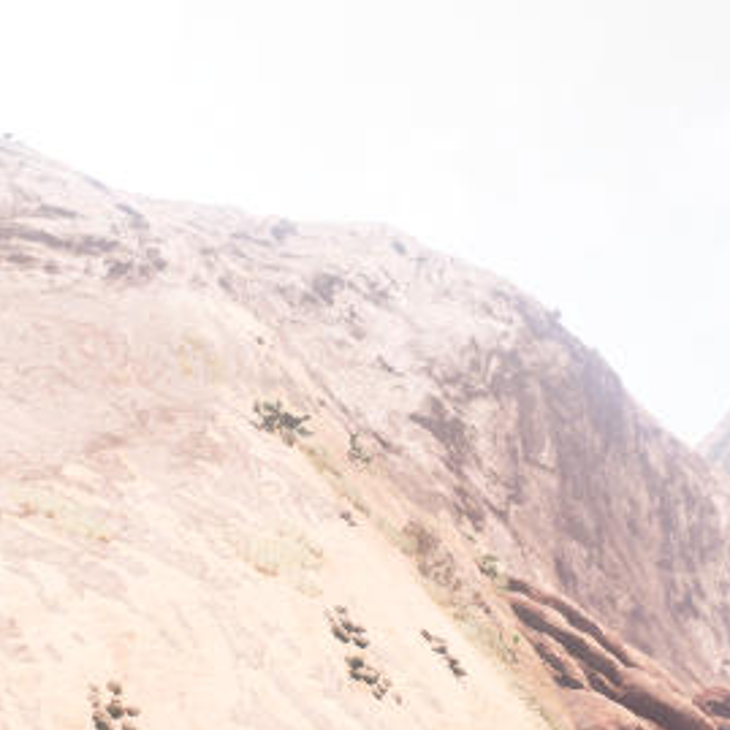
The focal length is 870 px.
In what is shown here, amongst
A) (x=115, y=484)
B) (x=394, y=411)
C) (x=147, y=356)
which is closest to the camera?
(x=115, y=484)

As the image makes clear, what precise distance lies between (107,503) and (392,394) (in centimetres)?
1896

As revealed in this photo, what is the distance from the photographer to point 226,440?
573 inches

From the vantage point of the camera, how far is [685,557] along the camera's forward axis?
47.5m

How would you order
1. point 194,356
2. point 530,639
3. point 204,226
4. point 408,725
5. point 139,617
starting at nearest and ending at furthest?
point 139,617 < point 408,725 < point 194,356 < point 530,639 < point 204,226

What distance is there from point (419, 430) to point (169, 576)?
19259 mm

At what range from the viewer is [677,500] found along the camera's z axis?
164 ft

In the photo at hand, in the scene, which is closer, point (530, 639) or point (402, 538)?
point (402, 538)

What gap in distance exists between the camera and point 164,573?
9053 millimetres

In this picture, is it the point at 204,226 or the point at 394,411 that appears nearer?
the point at 394,411

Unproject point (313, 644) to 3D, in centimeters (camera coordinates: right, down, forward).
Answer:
(-59, 306, 946)

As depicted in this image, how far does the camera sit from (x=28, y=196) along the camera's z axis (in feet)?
71.2

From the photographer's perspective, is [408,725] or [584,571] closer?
[408,725]

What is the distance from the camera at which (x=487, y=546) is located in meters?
25.3

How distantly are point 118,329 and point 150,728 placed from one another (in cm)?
1120

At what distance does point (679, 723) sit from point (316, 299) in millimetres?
18718

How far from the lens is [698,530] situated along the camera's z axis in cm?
5009

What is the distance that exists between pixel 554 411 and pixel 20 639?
33594 millimetres

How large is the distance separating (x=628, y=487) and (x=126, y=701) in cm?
4315

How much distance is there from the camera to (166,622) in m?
8.06

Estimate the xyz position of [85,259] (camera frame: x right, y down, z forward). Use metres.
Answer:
(-6.71, -2.51, 20.27)

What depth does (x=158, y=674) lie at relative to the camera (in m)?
7.21

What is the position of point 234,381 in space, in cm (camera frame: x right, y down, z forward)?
(-289, 37, 1882)
